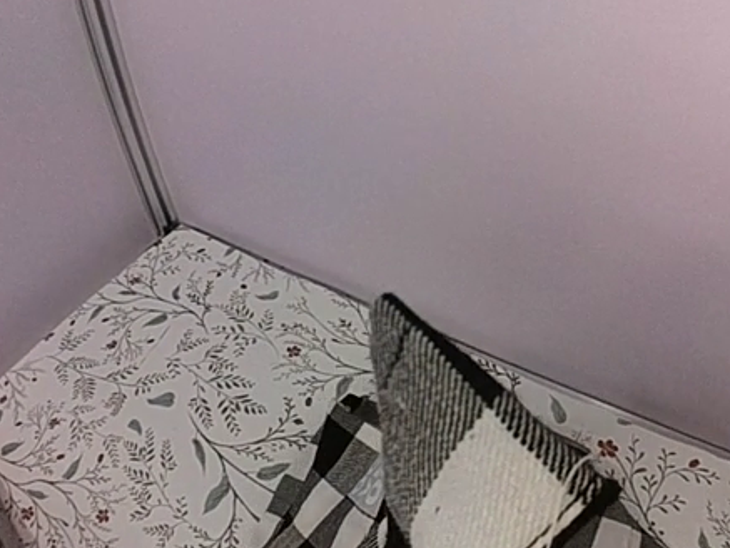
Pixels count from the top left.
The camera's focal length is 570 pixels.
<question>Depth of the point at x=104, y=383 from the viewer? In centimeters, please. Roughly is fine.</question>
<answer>56 centimeters.</answer>
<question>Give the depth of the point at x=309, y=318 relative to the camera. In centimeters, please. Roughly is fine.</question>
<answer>Somewhere near 60 centimeters.</answer>
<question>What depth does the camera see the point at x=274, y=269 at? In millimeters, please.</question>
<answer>About 667 millimeters from the camera.</answer>
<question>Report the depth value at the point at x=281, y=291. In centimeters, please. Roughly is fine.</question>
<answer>I'd estimate 64 centimeters.</answer>
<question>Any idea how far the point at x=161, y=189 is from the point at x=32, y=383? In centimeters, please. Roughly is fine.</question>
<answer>Straight line: 32 centimeters.</answer>
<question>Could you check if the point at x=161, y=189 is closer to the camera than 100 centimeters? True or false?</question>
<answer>True</answer>
